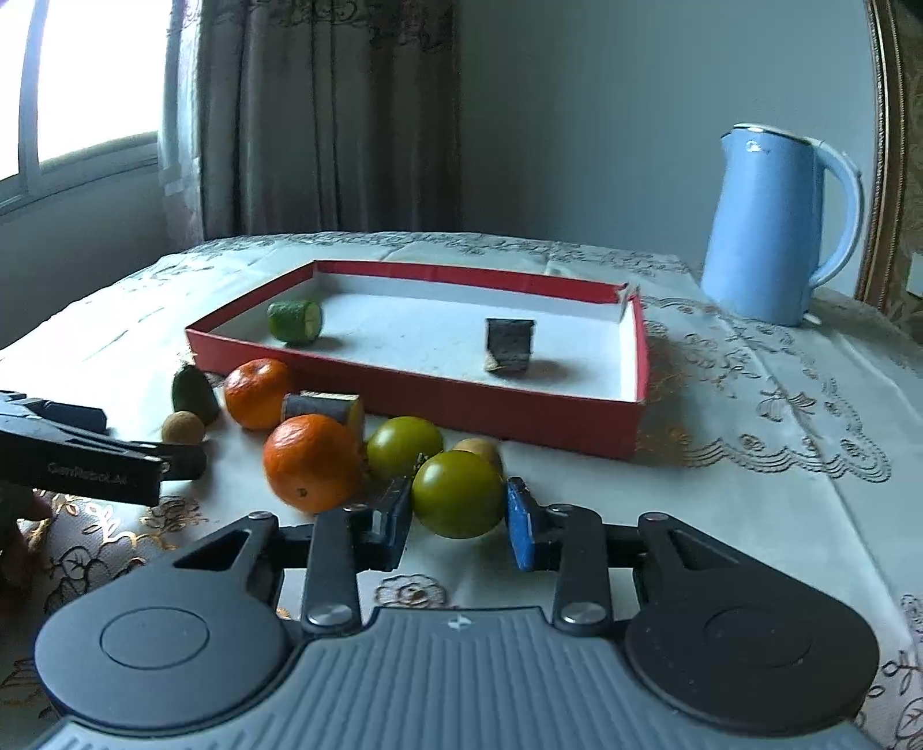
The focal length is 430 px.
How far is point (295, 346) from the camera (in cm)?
32.3
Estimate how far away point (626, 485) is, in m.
0.201
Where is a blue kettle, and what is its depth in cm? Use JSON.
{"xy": [761, 272], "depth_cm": 39.5}
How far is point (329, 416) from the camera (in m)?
0.201
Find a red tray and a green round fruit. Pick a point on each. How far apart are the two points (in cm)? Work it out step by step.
Red tray: pixel (402, 337), depth ≈ 33.7 cm
Green round fruit: pixel (460, 493), depth ≈ 12.9 cm
Offset in the image plane ≈ 8.3 cm
Depth offset = 33.7 - 12.9 = 20.8 cm
Total distance = sqrt(offset in the image plane^2 + depth offset^2) = sqrt(8.3^2 + 20.8^2) = 22.4 cm
